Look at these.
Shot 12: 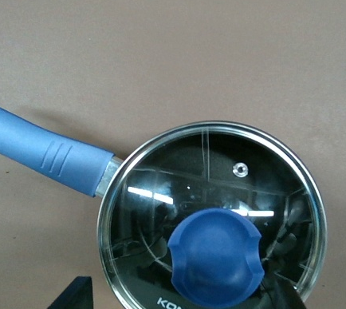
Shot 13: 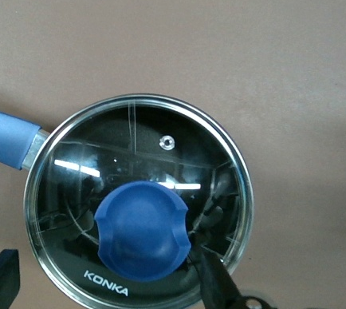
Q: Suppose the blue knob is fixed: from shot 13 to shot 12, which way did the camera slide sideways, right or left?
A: left
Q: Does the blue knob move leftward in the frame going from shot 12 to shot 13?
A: yes
